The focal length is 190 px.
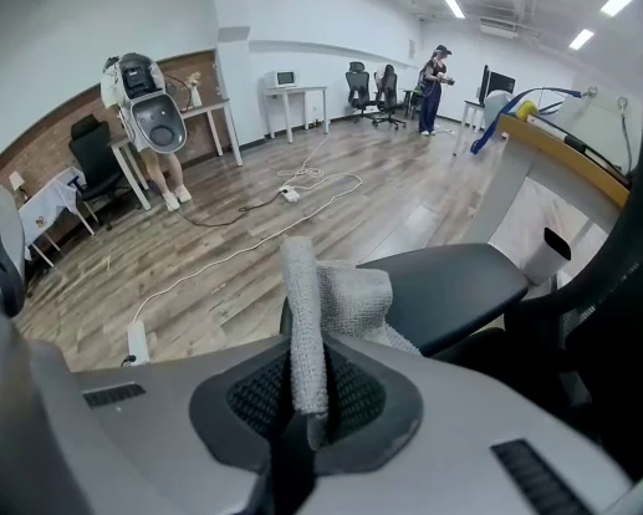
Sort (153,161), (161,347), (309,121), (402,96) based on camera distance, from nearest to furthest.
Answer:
(161,347) < (153,161) < (309,121) < (402,96)

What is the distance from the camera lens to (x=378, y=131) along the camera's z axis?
8.871 ft

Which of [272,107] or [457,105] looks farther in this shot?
[457,105]

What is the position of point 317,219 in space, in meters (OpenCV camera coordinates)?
(-0.024, -0.246, 1.198)

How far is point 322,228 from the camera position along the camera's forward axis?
114.0cm

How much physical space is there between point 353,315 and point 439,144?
3317mm

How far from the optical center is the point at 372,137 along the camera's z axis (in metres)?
2.44

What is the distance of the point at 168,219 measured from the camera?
1.28 m

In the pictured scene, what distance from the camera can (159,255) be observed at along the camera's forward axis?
3.357ft

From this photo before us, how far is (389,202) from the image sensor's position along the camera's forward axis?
4.287 feet

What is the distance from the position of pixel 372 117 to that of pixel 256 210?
11.094 ft

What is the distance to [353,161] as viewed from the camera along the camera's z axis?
5.999ft

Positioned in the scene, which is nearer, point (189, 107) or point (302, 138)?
point (189, 107)

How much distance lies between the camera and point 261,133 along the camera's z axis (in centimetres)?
236.1

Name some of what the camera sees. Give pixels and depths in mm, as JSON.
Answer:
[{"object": "armrest", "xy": [452, 284], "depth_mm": 134}, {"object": "cloth", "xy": [315, 306], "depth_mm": 101}]

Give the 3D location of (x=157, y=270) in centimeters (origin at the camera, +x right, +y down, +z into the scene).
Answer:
(-102.4, 10.1, 94.2)

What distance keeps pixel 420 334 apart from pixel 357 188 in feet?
4.87

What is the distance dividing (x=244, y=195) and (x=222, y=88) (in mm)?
1752
